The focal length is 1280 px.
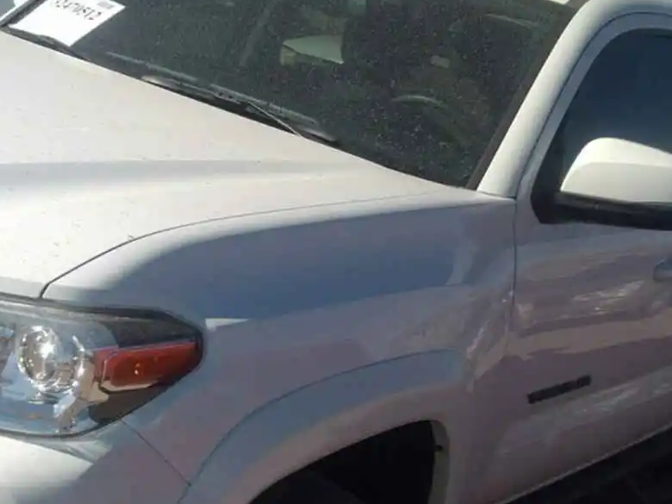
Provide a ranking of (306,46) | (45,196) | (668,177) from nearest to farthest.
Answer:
(45,196) < (668,177) < (306,46)

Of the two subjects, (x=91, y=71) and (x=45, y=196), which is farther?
(x=91, y=71)

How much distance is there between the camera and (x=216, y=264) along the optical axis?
2152 millimetres

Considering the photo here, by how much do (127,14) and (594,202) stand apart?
1485 millimetres

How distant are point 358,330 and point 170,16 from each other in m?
1.55

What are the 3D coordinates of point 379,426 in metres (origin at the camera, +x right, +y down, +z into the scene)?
(0.08, 0.34, 2.47)

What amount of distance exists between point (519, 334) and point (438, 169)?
421mm

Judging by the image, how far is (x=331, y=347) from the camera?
2.33 m

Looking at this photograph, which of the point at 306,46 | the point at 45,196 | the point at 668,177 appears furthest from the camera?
the point at 306,46

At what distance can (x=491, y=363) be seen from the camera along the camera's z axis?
9.34 ft

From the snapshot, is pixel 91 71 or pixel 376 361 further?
pixel 91 71

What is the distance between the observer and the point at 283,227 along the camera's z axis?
233cm

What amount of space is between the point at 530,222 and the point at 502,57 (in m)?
0.50

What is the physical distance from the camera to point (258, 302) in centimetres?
219

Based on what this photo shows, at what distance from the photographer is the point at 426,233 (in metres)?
2.64

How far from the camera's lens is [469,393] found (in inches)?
109

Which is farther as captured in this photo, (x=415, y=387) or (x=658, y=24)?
(x=658, y=24)

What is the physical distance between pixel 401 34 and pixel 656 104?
0.84 meters

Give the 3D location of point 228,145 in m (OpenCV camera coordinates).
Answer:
(-0.23, -0.23, 2.78)

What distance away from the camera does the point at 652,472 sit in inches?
184

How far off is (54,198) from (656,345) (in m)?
2.13

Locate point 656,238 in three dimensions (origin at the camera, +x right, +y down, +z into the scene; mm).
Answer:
(864, -35, 3537)

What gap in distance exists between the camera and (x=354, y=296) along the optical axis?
2404 mm
